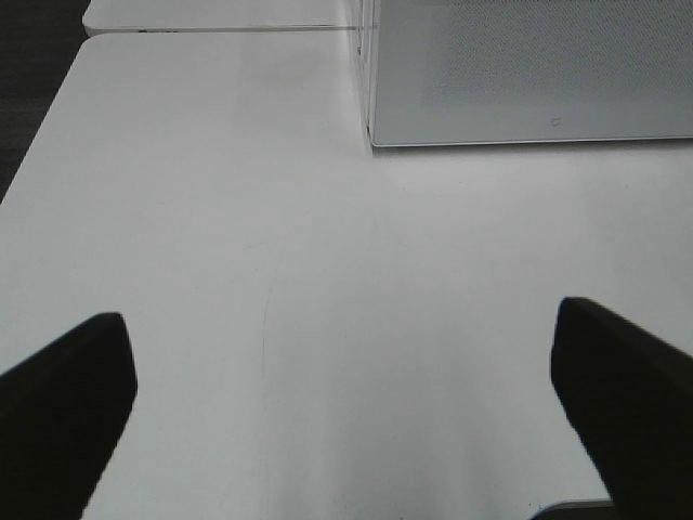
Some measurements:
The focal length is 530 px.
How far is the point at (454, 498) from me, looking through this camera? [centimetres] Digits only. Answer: 33.2
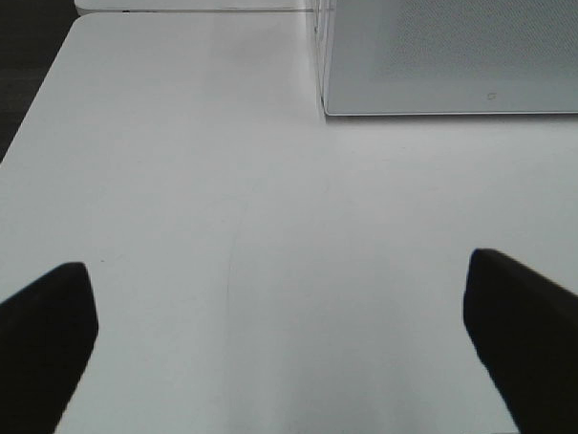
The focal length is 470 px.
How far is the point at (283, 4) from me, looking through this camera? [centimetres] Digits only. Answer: 69.8
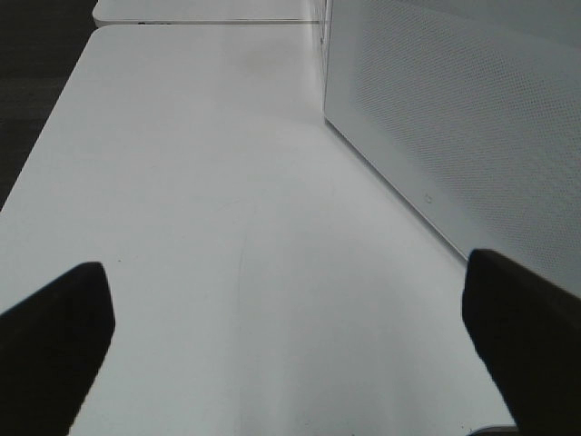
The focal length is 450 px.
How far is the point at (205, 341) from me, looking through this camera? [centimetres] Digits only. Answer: 37.0
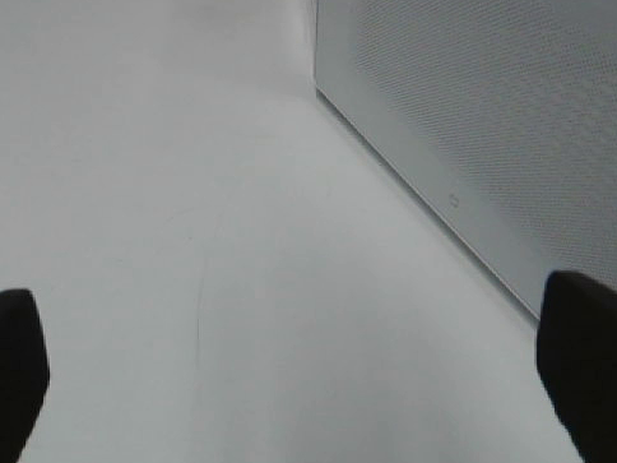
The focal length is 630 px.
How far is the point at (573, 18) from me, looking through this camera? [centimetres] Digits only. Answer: 27.8
